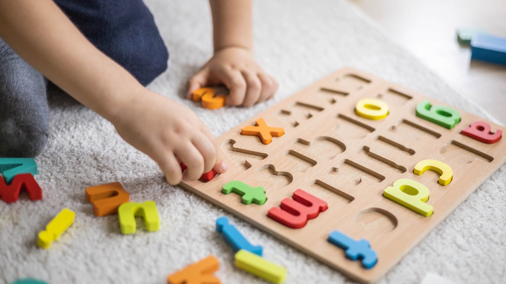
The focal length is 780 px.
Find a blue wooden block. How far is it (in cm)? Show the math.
Pixel: (354, 248)
Edge pixels: (330, 233), (377, 262)
Size in pixels = √((377 − 330)² + (262 − 233)²) = 55 px
True size ≈ 4.1 cm
Depth = focal length × true size ÷ size in pixels = 780 × 4.1 ÷ 55 = 58.1 cm
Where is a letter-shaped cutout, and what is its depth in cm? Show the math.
Pixel: (297, 209)
Edge pixels: (269, 217), (326, 202)
Size in pixels = √((326 − 269)² + (217 − 202)²) = 59 px
True size ≈ 4.6 cm
Depth = focal length × true size ÷ size in pixels = 780 × 4.6 ÷ 59 = 60.8 cm
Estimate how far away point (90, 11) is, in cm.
74.8
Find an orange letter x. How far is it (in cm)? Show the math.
Pixel: (262, 131)
Edge pixels: (241, 129), (284, 133)
Size in pixels = √((284 − 241)² + (133 − 129)²) = 43 px
True size ≈ 3.9 cm
Depth = focal length × true size ÷ size in pixels = 780 × 3.9 ÷ 43 = 70.7 cm
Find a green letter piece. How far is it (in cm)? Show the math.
Pixel: (246, 192)
Edge pixels: (223, 185), (266, 199)
Size in pixels = √((266 − 223)² + (199 − 185)²) = 45 px
True size ≈ 3.7 cm
Depth = focal length × true size ÷ size in pixels = 780 × 3.7 ÷ 45 = 64.1 cm
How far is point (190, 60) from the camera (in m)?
0.866
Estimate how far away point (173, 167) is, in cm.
60.4
